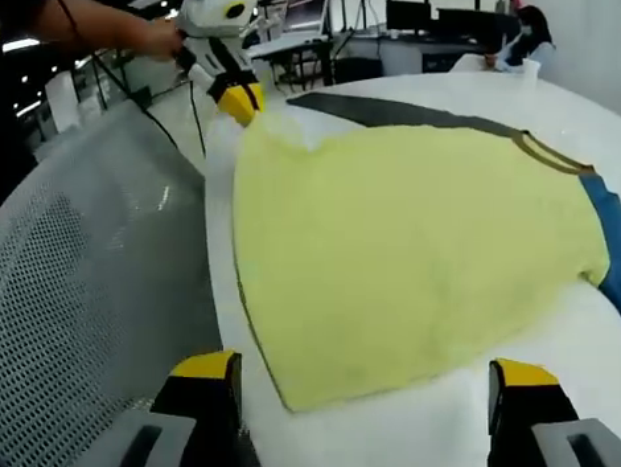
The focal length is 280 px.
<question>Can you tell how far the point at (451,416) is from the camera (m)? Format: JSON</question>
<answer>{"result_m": 0.111}</answer>
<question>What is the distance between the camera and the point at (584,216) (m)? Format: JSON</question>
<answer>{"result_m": 0.180}</answer>
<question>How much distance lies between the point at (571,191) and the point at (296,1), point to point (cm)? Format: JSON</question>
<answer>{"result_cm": 94.3}</answer>
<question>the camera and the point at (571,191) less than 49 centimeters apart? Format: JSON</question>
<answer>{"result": true}</answer>
